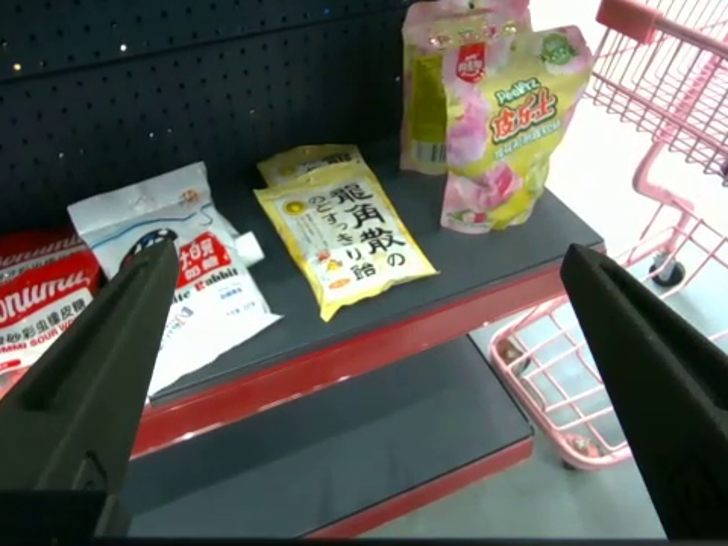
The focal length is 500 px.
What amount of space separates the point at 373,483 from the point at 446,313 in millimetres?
388

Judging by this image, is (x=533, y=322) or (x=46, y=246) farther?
(x=533, y=322)

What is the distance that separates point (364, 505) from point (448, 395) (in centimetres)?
23.5

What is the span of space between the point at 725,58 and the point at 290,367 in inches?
18.21

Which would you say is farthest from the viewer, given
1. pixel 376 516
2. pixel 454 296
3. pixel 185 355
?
pixel 376 516

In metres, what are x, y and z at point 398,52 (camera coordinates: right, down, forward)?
(0.040, -0.271, 0.618)

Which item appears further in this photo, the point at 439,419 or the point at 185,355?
the point at 439,419

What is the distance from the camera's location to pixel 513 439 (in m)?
0.823

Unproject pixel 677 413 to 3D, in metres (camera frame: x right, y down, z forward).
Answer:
(0.053, 0.024, 0.087)

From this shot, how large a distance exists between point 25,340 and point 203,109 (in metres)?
0.303

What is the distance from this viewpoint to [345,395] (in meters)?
0.854

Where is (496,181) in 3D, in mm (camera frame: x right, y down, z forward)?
(136, -94, 525)

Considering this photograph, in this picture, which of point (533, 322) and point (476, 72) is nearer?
point (476, 72)

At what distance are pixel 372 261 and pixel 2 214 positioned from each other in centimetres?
41.2

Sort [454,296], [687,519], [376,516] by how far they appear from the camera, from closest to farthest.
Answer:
1. [687,519]
2. [454,296]
3. [376,516]

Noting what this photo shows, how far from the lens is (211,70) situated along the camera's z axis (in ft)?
1.735

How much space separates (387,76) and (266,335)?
14.67 inches

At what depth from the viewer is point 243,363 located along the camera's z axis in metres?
0.442

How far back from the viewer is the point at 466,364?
907 millimetres

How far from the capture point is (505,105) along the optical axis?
1.605 ft

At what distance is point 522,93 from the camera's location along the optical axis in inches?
19.37

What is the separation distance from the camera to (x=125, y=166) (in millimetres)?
555

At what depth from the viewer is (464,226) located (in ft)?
1.873
